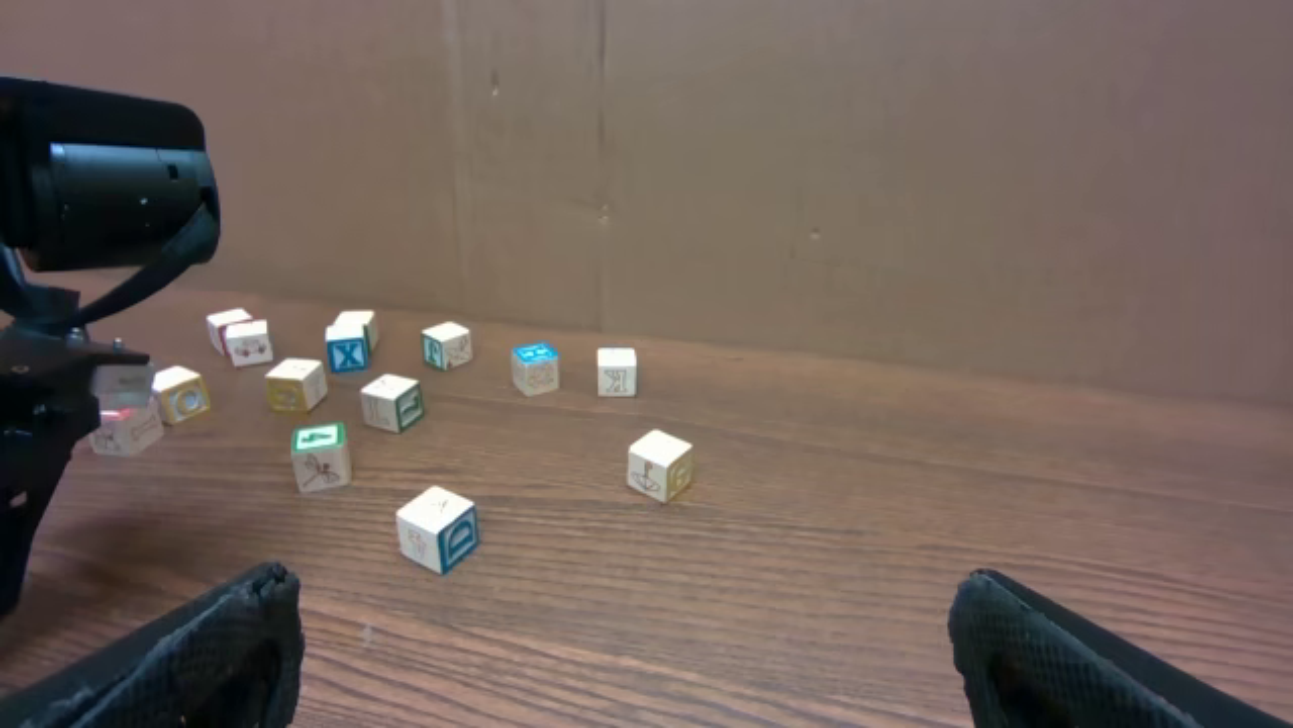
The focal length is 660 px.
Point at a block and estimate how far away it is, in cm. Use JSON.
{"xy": [437, 524], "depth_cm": 34.1}
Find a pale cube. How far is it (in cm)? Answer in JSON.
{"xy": [320, 451], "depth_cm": 40.1}
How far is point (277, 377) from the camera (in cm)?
48.3
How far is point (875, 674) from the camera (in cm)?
29.9
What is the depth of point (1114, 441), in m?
0.491
